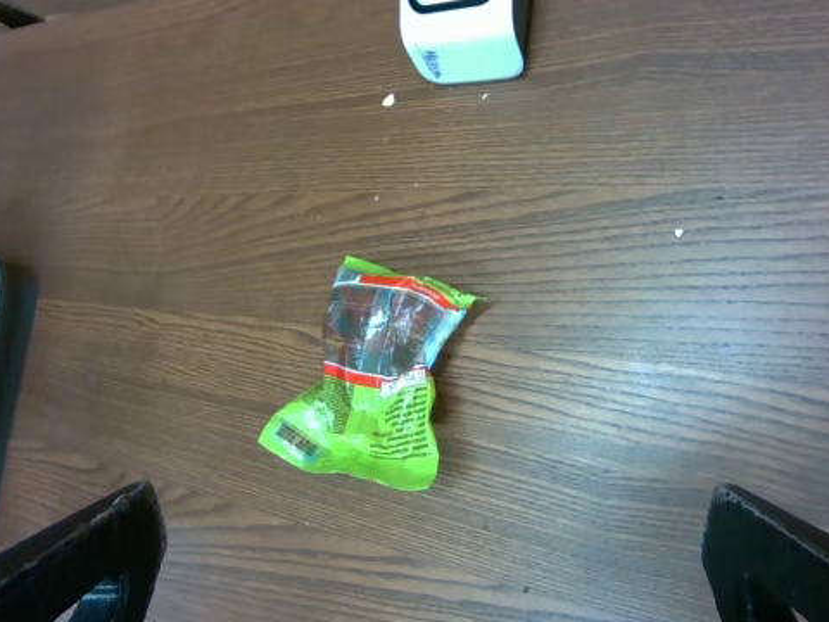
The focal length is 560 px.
Is the green crinkled plastic snack bag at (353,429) beyond where the jaws end up after a 500 millimeters advance along their pointing direction?
[A] Yes
[B] No
=> [B] No
The gripper needs to line up with the green crinkled plastic snack bag; what side-to-side move does that take?
[A] left by 57 millimeters
[B] right by 57 millimeters
=> [A] left by 57 millimeters
